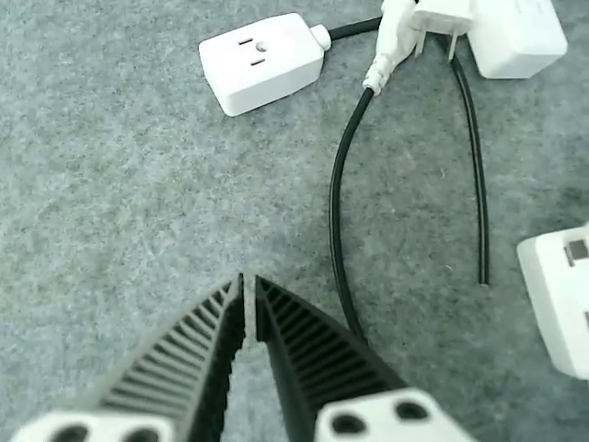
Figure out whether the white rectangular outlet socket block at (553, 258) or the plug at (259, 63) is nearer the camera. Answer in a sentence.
Depth-wise, of the plug at (259, 63) and the white rectangular outlet socket block at (553, 258), the nearer is the white rectangular outlet socket block.
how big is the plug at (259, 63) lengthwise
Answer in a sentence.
In real life, the plug at (259, 63) is about 58 millimetres long.
